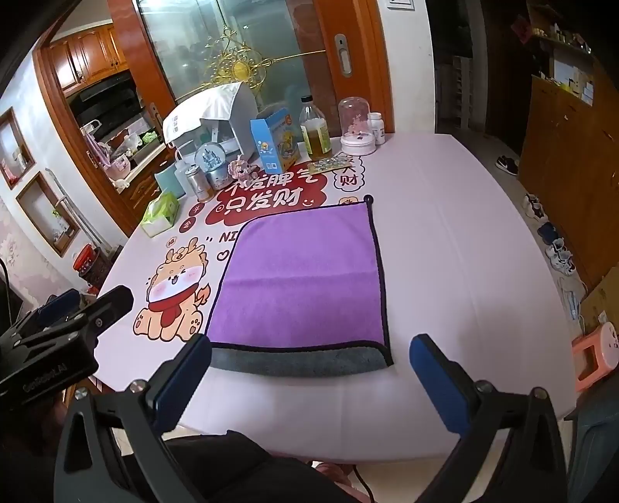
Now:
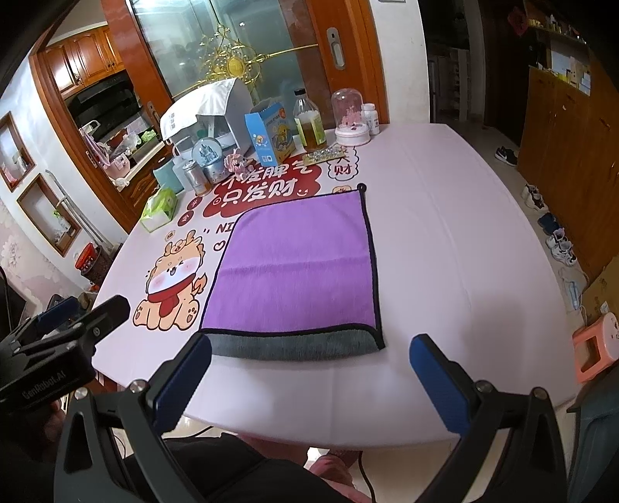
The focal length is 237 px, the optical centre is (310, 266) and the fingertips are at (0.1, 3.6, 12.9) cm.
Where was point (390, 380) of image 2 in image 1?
[399, 396]
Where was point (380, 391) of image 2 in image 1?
[389, 407]
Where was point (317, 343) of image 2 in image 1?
[326, 360]
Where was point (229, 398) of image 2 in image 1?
[235, 411]
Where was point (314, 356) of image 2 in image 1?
[323, 373]
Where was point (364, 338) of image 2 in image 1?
[374, 355]
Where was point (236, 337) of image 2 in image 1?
[242, 352]
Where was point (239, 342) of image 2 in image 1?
[246, 357]
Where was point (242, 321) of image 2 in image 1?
[248, 335]
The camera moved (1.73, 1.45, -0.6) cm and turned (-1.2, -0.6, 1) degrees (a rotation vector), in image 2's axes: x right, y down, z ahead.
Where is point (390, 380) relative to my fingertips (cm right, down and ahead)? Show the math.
Match in image 1: (399, 396)
Lens distortion: too large to triangulate
Depth ≈ 26.3 cm
Right of the camera ≈ 10.1 cm
Down from the camera ≈ 14.4 cm
Offset = (right, down, depth) - fingertips = (10.1, 14.4, 26.3) - (0.1, 3.6, 12.9) = (10.0, 10.8, 13.4) cm
Would the fingertips close on that exact spot? no
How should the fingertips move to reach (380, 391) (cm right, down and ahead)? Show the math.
Match in image 1: (389, 407)
Lens distortion: too large to triangulate
Depth ≈ 25.8 cm
Right of the camera ≈ 8.8 cm
Down from the camera ≈ 15.6 cm
Offset = (right, down, depth) - fingertips = (8.8, 15.6, 25.8) - (0.1, 3.6, 12.9) = (8.7, 12.0, 12.9) cm
Would the fingertips close on that exact spot? no
